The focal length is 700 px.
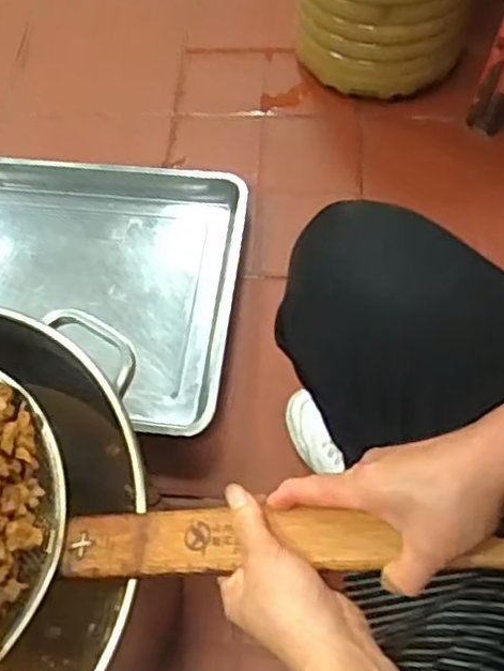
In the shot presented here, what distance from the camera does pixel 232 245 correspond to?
97.5 centimetres

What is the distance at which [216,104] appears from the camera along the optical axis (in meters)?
1.152

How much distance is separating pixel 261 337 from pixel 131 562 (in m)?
0.494

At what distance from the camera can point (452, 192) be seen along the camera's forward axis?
1043mm

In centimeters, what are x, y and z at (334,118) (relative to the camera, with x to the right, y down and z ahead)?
(13.3, -34.8, 109.1)

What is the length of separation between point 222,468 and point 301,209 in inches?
15.87

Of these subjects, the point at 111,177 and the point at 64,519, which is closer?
the point at 64,519

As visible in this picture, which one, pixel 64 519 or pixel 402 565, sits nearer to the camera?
pixel 402 565

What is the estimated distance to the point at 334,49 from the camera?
1.036 meters

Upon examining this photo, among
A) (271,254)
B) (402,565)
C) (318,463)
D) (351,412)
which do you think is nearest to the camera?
(402,565)

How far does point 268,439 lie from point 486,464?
0.492 m

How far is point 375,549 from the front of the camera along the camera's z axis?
426mm

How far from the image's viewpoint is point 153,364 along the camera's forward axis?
918 millimetres

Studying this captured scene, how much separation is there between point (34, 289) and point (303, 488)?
2.129ft

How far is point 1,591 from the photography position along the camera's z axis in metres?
0.484

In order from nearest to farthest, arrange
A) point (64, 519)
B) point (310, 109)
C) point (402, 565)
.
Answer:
point (402, 565)
point (64, 519)
point (310, 109)

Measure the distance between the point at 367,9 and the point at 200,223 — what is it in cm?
38.6

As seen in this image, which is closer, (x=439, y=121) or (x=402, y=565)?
(x=402, y=565)

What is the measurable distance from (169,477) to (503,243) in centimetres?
55.0

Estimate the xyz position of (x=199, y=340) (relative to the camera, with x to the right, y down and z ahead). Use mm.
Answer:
(-70, 5, 930)

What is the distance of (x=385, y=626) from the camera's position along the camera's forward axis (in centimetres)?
45.2

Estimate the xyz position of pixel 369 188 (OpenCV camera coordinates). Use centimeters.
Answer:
(18.0, -22.5, 105.9)

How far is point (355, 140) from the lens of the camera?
108.2 cm
